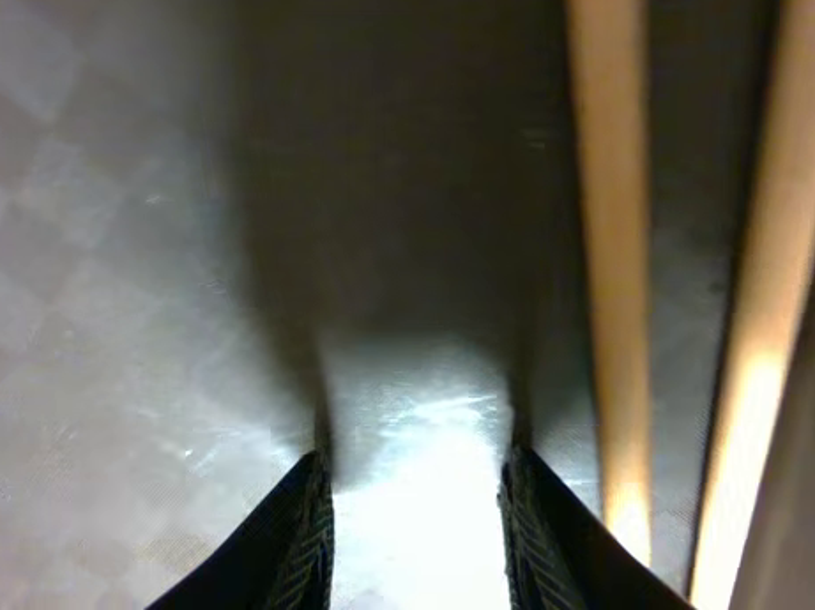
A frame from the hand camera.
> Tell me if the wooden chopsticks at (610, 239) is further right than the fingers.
yep
